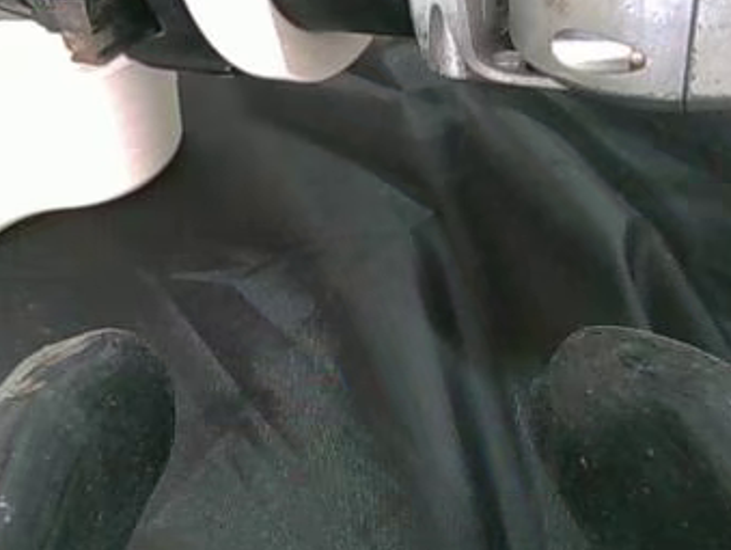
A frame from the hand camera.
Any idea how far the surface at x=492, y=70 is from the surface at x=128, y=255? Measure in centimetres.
Looks like 12.9 centimetres.
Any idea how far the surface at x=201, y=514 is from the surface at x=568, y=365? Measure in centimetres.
Looks like 10.9 centimetres.
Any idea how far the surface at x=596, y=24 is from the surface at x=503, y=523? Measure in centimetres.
Looks like 10.9 centimetres.
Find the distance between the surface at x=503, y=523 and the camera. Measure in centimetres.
18.1 centimetres from the camera.
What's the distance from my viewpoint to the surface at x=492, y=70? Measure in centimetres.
It's 12.0 centimetres away.
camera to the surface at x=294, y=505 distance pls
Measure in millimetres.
Approximately 180 millimetres.
